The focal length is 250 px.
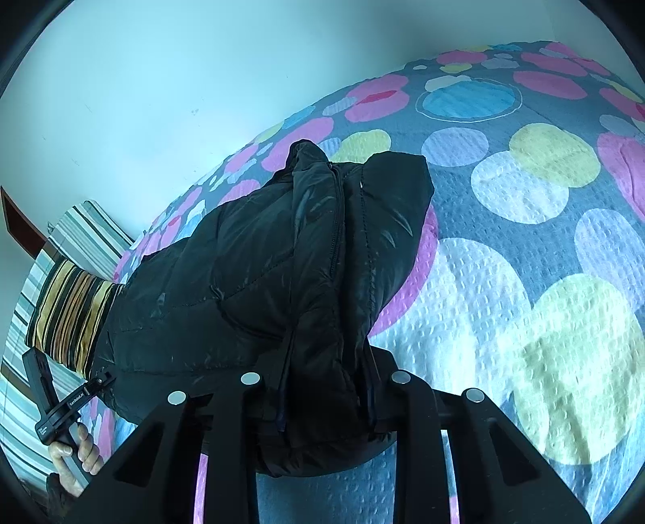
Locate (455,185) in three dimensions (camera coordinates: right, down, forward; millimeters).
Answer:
(106, -70, 176)

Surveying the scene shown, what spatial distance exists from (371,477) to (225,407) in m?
0.097

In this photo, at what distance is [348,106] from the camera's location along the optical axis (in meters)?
0.390

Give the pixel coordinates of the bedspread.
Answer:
(544, 323)

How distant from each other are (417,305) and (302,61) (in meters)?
0.610

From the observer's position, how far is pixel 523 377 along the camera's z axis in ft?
0.282

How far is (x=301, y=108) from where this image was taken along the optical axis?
0.541m

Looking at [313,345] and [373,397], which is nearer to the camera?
[373,397]

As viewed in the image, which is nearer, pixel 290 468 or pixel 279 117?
pixel 290 468

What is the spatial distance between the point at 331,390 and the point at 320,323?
0.092 ft

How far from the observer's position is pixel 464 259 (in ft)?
0.463

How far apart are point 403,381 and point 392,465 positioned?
0.233 ft

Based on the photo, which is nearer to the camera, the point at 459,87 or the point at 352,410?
the point at 352,410

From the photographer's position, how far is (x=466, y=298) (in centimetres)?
12.9

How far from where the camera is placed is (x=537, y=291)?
0.337 ft

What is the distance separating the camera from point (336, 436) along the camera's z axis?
0.250ft

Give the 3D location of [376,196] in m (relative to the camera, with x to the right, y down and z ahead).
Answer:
(0.028, -0.042, 0.133)

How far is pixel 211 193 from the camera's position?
519mm
